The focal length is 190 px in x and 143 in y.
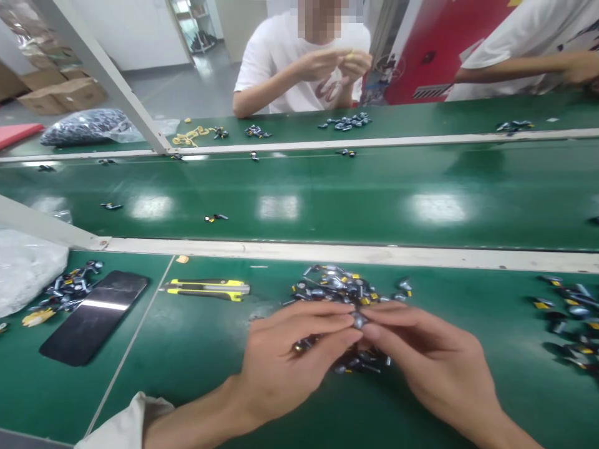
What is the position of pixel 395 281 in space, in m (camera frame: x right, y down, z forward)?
(0.145, 0.117, 0.327)

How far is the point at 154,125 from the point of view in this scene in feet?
1.663

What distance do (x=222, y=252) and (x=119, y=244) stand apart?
0.234m

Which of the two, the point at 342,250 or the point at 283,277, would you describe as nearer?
the point at 283,277

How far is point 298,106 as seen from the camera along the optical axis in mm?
815

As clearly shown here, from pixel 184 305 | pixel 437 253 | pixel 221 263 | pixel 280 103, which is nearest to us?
pixel 184 305

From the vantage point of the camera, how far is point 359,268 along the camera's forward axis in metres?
0.339

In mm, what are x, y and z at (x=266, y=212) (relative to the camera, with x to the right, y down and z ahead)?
(-628, -295, 3566)

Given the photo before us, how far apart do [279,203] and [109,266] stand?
291.5cm

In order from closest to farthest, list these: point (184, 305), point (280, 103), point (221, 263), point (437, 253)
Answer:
point (184, 305), point (221, 263), point (437, 253), point (280, 103)

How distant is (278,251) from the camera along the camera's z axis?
35.0 cm

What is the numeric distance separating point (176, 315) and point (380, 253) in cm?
35.9

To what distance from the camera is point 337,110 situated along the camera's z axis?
835 mm

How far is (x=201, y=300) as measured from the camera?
27.9cm

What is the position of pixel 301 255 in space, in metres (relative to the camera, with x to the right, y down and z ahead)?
(0.001, 0.074, 0.350)

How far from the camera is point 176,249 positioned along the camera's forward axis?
1.131 feet

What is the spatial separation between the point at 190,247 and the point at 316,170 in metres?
1.792

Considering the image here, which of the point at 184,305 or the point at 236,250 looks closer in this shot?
the point at 184,305

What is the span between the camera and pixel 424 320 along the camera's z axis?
17.2cm

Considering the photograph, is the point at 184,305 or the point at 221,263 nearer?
the point at 184,305

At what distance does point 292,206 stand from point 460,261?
9.313 ft

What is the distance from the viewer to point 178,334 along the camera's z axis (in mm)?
251

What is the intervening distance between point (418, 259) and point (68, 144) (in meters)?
1.283
